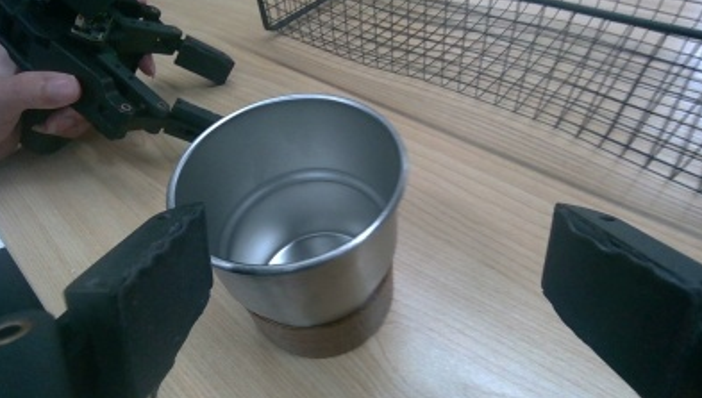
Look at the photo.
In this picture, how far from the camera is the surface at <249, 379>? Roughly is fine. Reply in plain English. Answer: As far as I can tell, the surface at <249, 379> is 165mm from the camera.
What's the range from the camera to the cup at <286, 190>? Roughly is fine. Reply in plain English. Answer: The depth at the cup at <286, 190> is 179mm.
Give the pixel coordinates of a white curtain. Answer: The camera can't see the white curtain from here.
